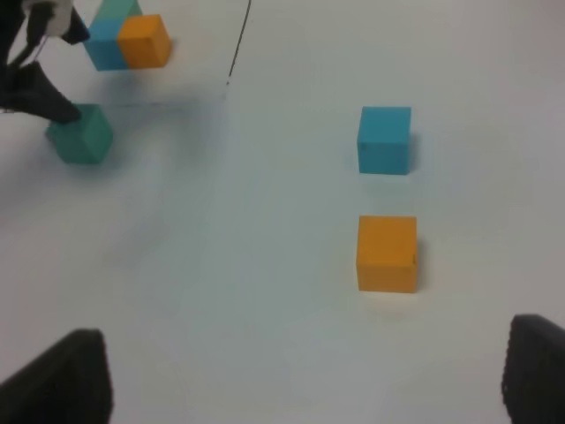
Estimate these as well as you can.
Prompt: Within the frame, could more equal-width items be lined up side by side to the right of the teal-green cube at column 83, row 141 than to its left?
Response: yes

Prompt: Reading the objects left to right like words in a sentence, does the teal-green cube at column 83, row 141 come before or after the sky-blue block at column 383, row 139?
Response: before

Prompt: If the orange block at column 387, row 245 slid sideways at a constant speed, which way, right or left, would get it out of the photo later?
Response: left

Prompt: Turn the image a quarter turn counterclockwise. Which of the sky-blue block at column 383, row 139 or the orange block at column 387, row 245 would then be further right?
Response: the orange block

